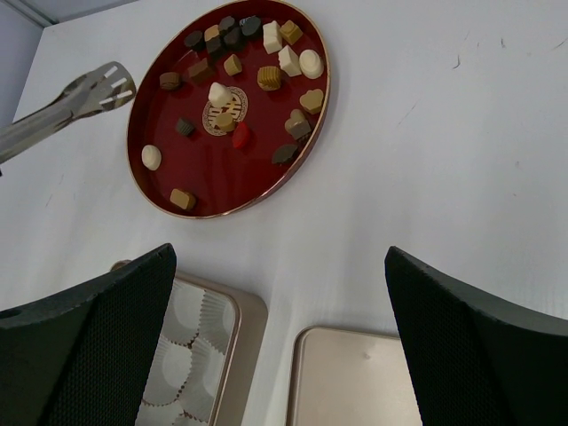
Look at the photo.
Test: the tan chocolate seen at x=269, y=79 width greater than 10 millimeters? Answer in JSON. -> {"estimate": true}
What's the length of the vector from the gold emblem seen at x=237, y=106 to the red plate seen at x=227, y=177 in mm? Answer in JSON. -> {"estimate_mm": 97}
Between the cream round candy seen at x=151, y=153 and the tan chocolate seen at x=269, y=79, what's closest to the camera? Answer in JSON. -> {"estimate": "tan chocolate"}
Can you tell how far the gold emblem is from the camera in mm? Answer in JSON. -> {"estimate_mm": 448}
